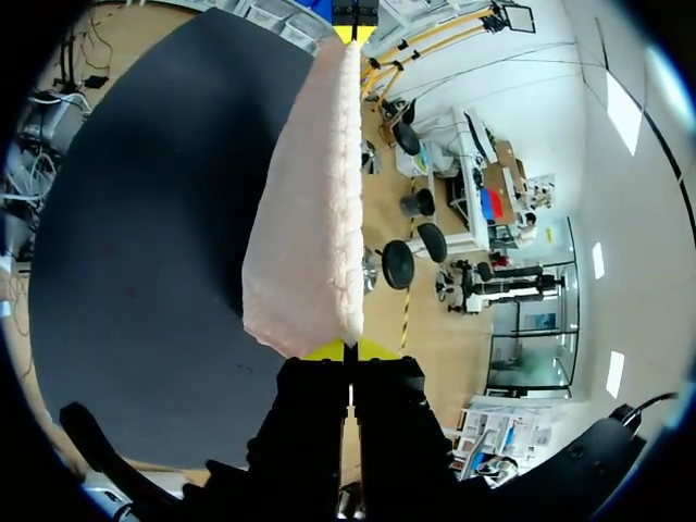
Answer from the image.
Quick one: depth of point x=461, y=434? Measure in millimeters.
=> It's 1977 millimeters away.
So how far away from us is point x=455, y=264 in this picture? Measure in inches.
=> 103.8 inches.
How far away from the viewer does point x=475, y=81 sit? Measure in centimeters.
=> I'd say 144.1 centimeters.
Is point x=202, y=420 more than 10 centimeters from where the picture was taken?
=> yep
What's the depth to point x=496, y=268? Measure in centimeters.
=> Approximately 407.5 centimeters.
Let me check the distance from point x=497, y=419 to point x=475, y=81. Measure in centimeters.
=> 430.9 centimeters or so.
